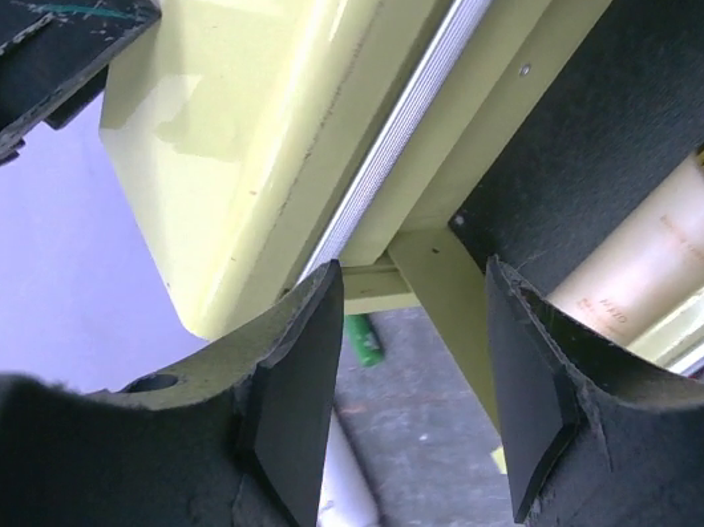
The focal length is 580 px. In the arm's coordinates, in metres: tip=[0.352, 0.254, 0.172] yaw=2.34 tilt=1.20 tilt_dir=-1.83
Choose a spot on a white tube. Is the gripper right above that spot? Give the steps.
White tube: at (342, 479)
Going straight down, the gripper lands at: (644, 262)
Gap right in the image ≈ -0.283 m
Gap up in the image ≈ -0.183 m
Image right, in the arm's axes = (cos(yaw), sin(yaw)) = (cos(2.34), sin(2.34)) = (-0.696, 0.718)
Image up, in the arm's axes = (-sin(yaw), cos(yaw)) = (-0.718, -0.696)
Move = gap right × image right + gap up × image up = -0.283 × (-0.696, 0.718) + (-0.183) × (-0.718, -0.696) = (0.328, -0.076) m
Goal = tip + move = (0.352, 0.254) + (0.328, -0.076) = (0.680, 0.178) m
Length of the move = √(0.328² + (-0.076)²) = 0.337 m
Lined up (within 0.02 m)? 0.337 ≥ 0.02, so no
